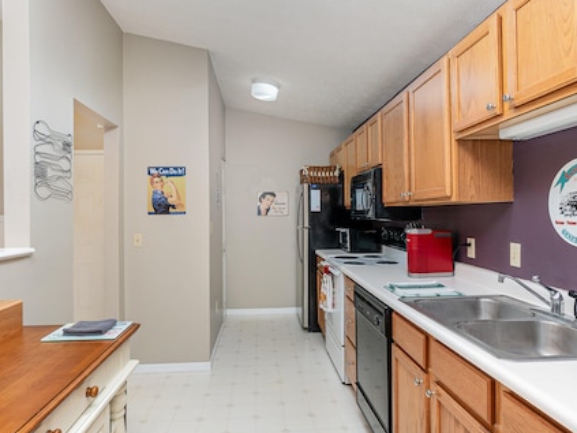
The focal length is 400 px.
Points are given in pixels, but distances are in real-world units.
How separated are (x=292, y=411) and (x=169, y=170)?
2206 millimetres

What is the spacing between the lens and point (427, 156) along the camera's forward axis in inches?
91.4

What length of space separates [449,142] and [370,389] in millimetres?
1505

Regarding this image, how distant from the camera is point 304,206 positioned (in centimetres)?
461

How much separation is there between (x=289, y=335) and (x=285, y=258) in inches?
46.6

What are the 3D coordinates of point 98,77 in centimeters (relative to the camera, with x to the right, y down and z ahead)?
(-136, -101, 296)

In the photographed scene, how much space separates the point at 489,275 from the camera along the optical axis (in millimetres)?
2204

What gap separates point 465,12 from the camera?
6.79 feet

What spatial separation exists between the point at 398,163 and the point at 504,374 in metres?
1.97

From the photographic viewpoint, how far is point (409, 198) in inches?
102

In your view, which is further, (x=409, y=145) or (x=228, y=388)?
(x=228, y=388)

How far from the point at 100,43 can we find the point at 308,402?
119 inches

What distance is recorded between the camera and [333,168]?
15.5 feet

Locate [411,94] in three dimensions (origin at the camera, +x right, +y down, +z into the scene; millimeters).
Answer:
(814, -799, 2565)

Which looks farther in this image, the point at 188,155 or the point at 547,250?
the point at 188,155

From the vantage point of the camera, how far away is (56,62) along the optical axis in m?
2.33

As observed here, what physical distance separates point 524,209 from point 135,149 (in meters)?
3.02

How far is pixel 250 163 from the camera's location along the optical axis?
5.31 metres

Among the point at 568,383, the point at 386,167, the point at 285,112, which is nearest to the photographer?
the point at 568,383

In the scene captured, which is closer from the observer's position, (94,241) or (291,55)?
(291,55)

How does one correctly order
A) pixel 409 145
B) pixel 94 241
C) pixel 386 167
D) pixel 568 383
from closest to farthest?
pixel 568 383 → pixel 409 145 → pixel 386 167 → pixel 94 241

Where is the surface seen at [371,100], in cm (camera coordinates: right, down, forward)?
(85, -117, 396)

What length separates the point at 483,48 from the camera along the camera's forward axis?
5.53 feet
